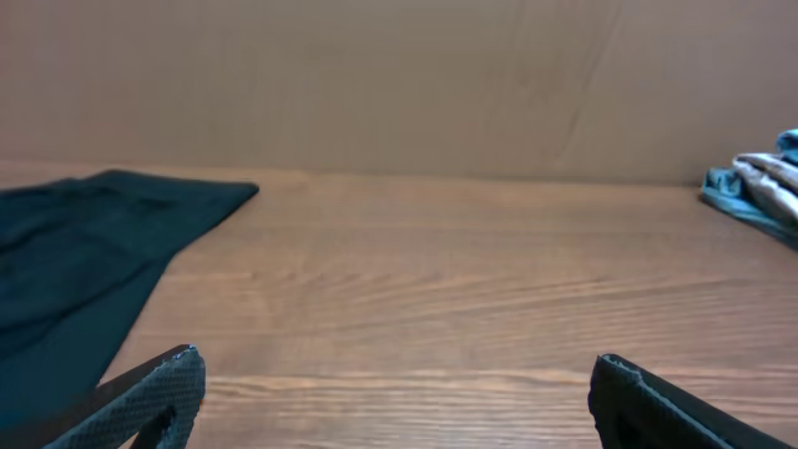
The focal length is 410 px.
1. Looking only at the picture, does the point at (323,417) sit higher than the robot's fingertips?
Nope.
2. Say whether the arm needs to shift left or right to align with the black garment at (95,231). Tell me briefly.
From what I can see, left.
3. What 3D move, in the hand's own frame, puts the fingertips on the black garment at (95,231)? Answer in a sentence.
The gripper should go 30.7cm left, 11.1cm down and 28.8cm forward.
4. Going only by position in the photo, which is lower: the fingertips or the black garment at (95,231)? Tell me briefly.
The fingertips are lower in the photo.
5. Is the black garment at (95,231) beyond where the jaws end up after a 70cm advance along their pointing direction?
Nope
